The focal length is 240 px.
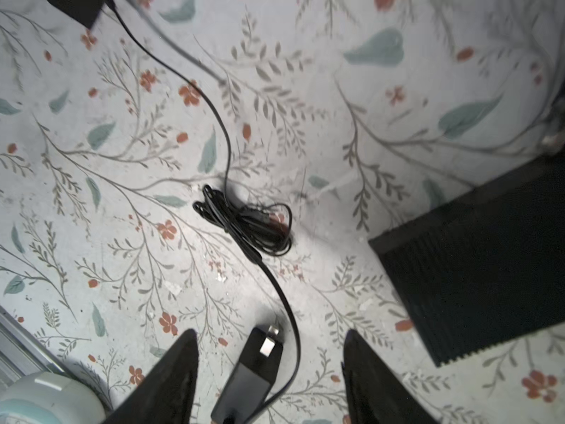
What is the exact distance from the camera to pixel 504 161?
0.136m

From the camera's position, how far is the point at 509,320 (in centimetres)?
12.3

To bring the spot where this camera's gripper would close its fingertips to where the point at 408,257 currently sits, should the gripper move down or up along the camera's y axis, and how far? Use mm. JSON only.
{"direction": "up", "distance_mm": 27}

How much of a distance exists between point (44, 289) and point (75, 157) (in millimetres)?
126

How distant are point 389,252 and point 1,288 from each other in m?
0.355

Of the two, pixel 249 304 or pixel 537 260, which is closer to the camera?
pixel 537 260

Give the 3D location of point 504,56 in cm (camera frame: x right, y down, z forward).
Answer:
(11.6, -7.7, 12.9)

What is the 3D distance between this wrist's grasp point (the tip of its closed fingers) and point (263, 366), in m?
0.069

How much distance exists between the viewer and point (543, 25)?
12.5 centimetres

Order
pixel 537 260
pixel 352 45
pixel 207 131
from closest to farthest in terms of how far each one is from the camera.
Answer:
pixel 537 260 → pixel 352 45 → pixel 207 131

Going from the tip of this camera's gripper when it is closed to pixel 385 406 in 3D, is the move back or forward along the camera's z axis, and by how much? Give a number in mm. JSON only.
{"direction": "back", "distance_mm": 28}

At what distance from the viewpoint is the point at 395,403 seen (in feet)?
0.214

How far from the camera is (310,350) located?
17.4 centimetres

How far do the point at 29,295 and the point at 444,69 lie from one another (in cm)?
37.6

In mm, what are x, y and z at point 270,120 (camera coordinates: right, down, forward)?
(-8, -56, 155)

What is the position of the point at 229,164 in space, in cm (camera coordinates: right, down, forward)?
(-3.8, -3.1, 16.4)

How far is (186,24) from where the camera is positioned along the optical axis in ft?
0.508

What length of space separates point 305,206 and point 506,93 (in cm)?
12.2

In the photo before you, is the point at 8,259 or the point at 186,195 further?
the point at 8,259

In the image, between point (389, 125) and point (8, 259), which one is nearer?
point (389, 125)

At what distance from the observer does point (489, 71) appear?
0.131 metres

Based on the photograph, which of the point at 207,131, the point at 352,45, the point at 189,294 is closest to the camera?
the point at 352,45

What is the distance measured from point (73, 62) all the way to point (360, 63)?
0.697 feet

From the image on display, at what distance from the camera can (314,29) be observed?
142mm

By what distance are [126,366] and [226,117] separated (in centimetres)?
22.1

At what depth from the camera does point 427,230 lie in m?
0.125

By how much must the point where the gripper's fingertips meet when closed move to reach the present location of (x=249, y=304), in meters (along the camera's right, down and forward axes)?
(-0.019, 0.016, 0.082)
